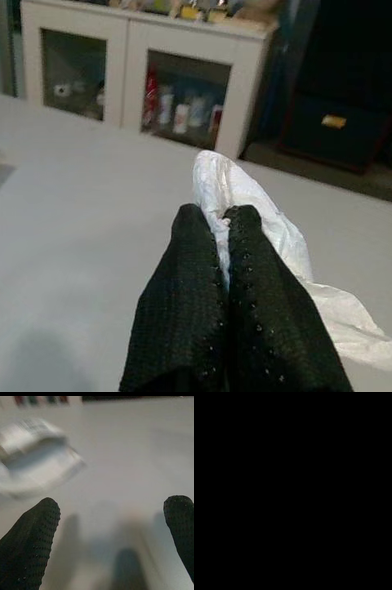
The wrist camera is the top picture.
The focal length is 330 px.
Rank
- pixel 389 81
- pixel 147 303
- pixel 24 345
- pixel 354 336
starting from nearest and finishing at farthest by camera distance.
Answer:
pixel 147 303 → pixel 354 336 → pixel 24 345 → pixel 389 81

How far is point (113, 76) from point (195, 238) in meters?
0.93

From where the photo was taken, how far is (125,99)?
0.92 metres

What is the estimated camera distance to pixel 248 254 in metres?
0.07

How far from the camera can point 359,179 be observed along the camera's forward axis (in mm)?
823

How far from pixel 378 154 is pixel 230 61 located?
0.49m

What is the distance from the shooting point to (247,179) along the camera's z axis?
0.12 m

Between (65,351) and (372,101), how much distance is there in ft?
2.75

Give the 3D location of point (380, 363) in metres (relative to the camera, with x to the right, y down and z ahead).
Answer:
(0.048, 0.044, 0.087)

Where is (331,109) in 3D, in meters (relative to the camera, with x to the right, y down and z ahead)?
(0.332, -0.214, 0.809)

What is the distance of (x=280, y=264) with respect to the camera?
0.07m

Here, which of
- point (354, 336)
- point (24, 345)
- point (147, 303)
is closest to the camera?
point (147, 303)

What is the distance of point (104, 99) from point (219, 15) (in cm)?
42.8

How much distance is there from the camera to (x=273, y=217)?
113 mm

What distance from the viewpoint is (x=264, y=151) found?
0.88 metres

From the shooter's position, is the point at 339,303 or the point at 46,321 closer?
the point at 339,303

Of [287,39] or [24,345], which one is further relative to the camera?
[287,39]

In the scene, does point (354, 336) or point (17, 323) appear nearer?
point (354, 336)

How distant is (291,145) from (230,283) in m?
0.85

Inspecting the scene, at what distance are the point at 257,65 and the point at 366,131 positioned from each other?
1.015ft

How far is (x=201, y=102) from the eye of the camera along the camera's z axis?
0.91m

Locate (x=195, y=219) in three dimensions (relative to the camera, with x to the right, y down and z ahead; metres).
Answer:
(0.000, 0.006, 0.083)

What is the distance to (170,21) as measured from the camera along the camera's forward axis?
0.82 m
